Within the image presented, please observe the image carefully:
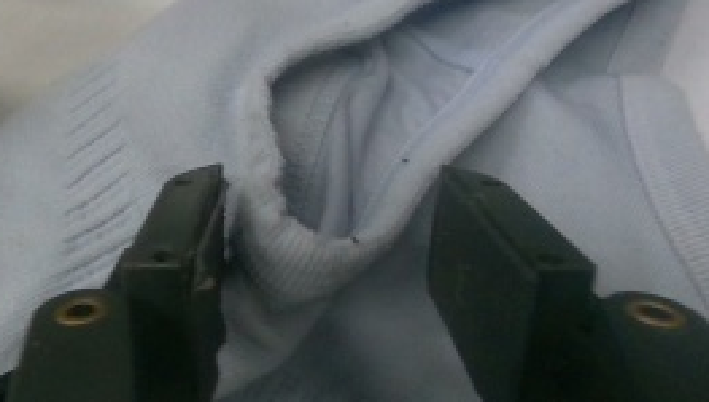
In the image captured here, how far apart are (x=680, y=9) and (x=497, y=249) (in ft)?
0.579

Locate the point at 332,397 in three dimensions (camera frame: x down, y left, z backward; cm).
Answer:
(3.9, 0.5, -11.9)

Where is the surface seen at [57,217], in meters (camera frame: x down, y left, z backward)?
(0.003, 0.053, -0.099)

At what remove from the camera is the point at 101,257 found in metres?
0.091

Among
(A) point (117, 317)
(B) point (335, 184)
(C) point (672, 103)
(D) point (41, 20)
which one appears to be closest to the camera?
(A) point (117, 317)

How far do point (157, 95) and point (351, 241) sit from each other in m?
0.046

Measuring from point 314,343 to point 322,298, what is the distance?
22 mm

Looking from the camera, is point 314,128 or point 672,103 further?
point 672,103

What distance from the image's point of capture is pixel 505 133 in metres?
0.128

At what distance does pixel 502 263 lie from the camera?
7.9 centimetres

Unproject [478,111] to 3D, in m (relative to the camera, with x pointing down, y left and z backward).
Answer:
(-0.018, -0.025, -0.123)

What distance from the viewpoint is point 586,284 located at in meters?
0.074

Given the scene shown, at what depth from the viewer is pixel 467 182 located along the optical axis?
97 mm

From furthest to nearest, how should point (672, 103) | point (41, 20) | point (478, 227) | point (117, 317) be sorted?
1. point (41, 20)
2. point (672, 103)
3. point (478, 227)
4. point (117, 317)

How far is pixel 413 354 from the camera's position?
119mm

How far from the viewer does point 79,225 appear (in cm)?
9.5

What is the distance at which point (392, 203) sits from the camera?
108 mm

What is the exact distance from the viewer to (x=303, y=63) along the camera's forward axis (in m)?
0.118

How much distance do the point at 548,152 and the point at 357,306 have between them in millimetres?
49

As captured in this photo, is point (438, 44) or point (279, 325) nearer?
point (279, 325)

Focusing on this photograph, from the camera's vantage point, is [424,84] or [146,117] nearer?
[146,117]

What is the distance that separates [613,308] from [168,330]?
52 millimetres
